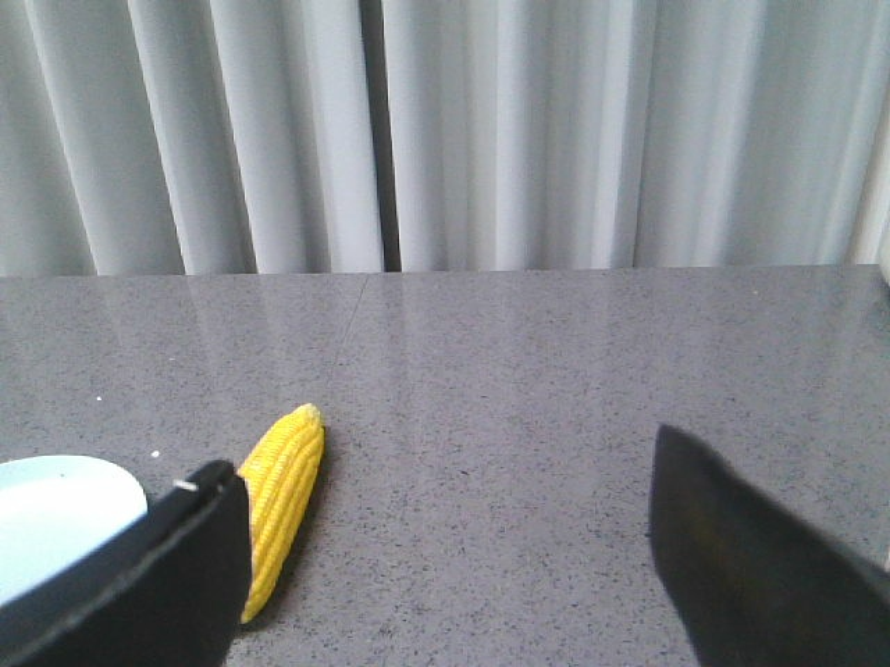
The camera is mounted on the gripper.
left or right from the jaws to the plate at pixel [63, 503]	Left.
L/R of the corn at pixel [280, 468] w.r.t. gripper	Left.
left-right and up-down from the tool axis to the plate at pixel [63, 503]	Left by 0.259 meters; down by 0.210 meters.
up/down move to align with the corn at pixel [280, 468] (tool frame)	Down by 0.167 meters.
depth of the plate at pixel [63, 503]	0.465 meters.
